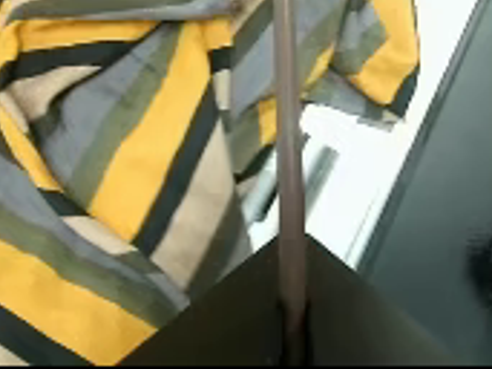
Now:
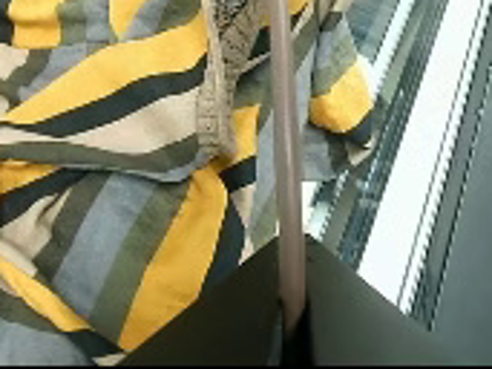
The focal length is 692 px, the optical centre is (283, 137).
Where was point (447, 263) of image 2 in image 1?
[451, 89]
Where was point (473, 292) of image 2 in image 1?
[472, 115]
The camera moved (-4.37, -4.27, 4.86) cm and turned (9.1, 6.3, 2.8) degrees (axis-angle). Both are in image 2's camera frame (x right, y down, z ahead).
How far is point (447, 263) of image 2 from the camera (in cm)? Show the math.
In image 1: (451, 89)
Lens distortion: small
Without the rotation = (451, 89) rotated by (-9.1, -6.3, -2.8) degrees = (372, 193)
Disparity in x = 372 - 447 = -75 px
Pixels from centre = 372 - 283 = 89 px
Depth = (focal length * move right - pixels from centre * move ahead) / disparity = (692 * (-4.37) - 89 * 4.86) / (-75) = (-3024.04 - 432.54) / (-75) = -3456.58 / (-75) = 46.1 cm
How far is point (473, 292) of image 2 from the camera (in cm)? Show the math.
In image 1: (472, 115)
Lens distortion: small
Without the rotation = (472, 115) rotated by (-9.1, -6.3, -2.8) degrees = (395, 217)
Disparity in x = 395 - 473 = -78 px
Pixels from centre = 395 - 283 = 112 px
Depth = (focal length * move right - pixels from centre * move ahead) / disparity = (692 * (-4.37) - 112 * 4.86) / (-78) = (-3024.04 - 544.32) / (-78) = -3568.36 / (-78) = 45.7 cm
